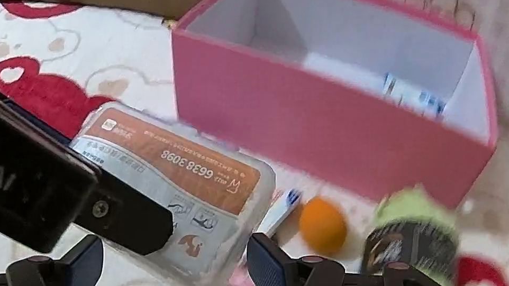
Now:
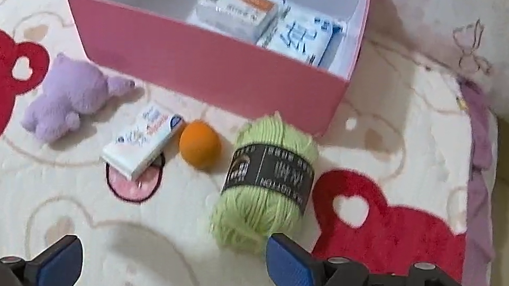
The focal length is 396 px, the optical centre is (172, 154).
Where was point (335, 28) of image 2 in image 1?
[440, 105]
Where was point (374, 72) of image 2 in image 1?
hidden
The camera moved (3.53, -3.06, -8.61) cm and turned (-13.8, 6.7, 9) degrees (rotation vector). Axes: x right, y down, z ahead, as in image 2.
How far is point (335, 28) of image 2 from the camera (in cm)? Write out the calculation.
In image 1: (440, 105)
Lens distortion: too large to triangulate
Depth ≈ 46.6 cm
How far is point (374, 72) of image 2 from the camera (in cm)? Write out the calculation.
In image 1: hidden, so can't triangulate
Depth ≈ 44.8 cm
